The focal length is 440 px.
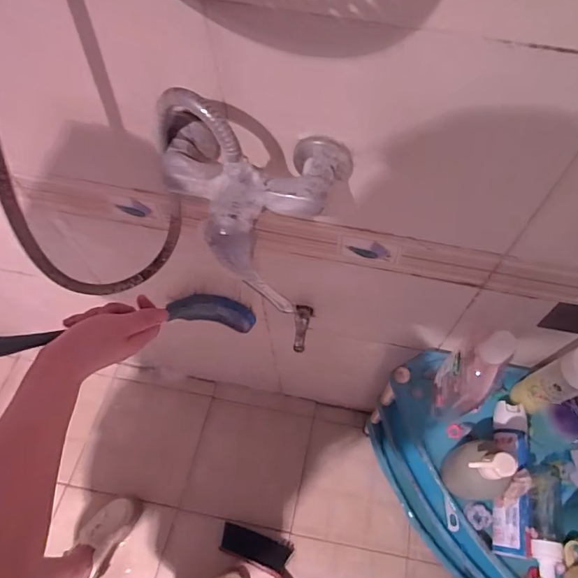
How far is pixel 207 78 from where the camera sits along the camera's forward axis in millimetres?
419

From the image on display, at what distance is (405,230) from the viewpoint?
20.81 inches

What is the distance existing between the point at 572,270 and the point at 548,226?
0.100 m

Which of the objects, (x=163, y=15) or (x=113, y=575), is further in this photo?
(x=113, y=575)

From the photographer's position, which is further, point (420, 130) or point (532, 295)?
point (532, 295)

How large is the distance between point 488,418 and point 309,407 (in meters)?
0.615

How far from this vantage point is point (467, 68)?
34.1 cm

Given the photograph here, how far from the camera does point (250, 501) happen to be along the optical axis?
3.722 ft

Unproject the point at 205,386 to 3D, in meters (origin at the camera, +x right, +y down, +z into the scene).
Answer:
(-0.239, 0.286, 1.286)

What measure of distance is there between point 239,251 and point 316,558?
0.960 m

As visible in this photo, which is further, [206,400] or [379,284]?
[206,400]

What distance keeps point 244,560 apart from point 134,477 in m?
0.379

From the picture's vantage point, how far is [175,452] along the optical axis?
1.228 metres

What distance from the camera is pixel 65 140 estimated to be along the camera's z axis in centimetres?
53.9

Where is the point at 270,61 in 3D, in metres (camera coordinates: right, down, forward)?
(-0.014, -0.193, 0.383)

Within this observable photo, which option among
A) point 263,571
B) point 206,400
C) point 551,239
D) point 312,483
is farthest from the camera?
point 206,400

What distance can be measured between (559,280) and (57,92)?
608mm

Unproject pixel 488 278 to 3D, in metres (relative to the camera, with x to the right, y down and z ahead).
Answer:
(0.265, -0.013, 0.561)

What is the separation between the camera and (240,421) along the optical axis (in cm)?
124.8

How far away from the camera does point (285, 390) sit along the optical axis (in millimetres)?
1247

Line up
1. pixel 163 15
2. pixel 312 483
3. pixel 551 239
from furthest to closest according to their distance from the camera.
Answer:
pixel 312 483, pixel 551 239, pixel 163 15

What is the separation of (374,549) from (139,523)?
23.71 inches

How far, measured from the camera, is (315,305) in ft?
2.528
